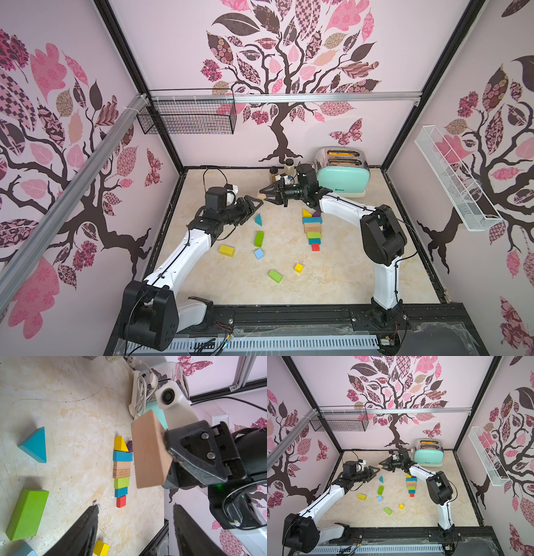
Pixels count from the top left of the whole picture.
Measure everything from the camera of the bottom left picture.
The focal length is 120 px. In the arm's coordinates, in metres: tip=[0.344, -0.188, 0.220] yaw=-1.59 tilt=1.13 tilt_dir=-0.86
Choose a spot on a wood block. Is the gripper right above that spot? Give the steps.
Wood block: at (150, 451)
Going straight down, the gripper lands at: (38, 491)
Offset right in the image ≈ -0.005 m, after correcting for the viewing angle (in raw pixels, the point is right of the landing spot)
Offset up in the image ≈ 0.044 m
Image right, in the arm's axes = (cos(yaw), sin(yaw)) = (cos(-1.59), sin(-1.59)) = (-0.019, -1.000)
Image up, in the arm's axes = (-sin(yaw), cos(yaw)) = (1.000, -0.019)
Move = offset right * image right + offset up * image up = -0.005 * (-0.019, -1.000) + 0.044 * (1.000, -0.019) = (0.044, 0.004) m
Goal = tip + move = (0.344, -0.188) + (0.044, 0.004) = (0.388, -0.184) m
Length of the move = sqrt(0.044^2 + 0.004^2) = 0.044 m
Lined up (within 0.02 m)? 0.044 >= 0.02, so no
